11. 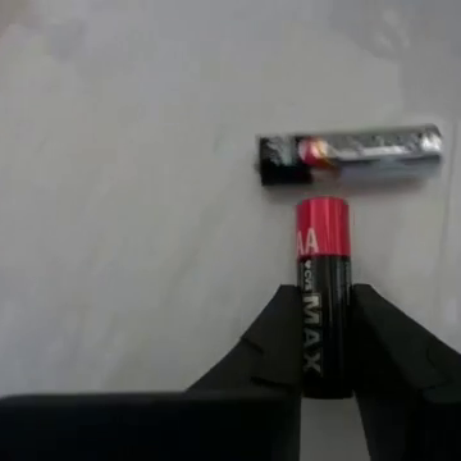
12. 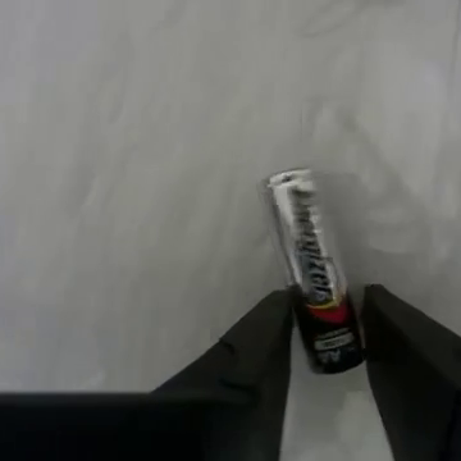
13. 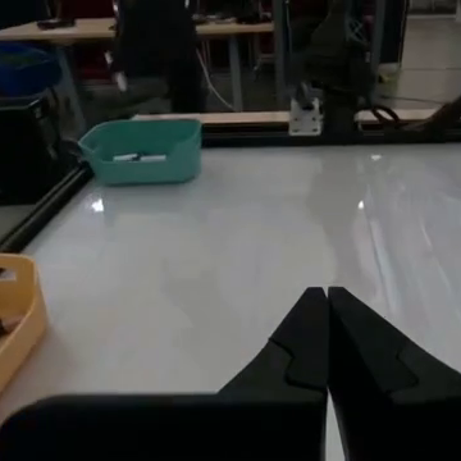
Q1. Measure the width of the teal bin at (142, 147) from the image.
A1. 0.151 m

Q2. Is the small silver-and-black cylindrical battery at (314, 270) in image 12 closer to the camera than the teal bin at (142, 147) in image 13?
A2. yes

